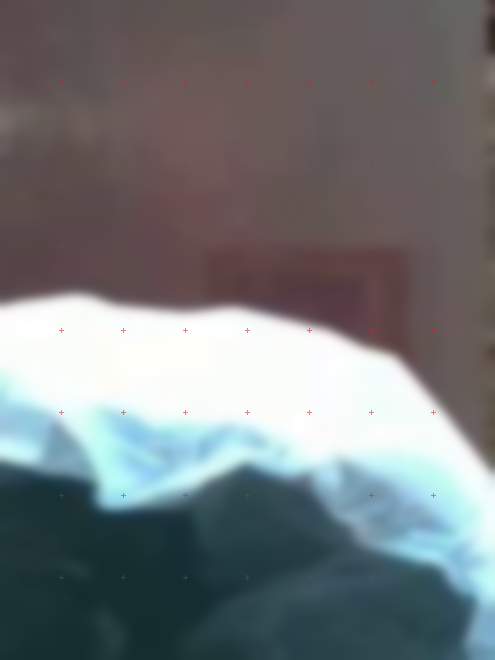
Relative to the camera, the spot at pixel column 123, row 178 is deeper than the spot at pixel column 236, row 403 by 444mm.
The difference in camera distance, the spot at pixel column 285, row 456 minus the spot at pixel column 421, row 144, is -731mm.
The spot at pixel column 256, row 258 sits 746mm from the camera.
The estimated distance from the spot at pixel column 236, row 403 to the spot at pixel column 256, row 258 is 562mm.
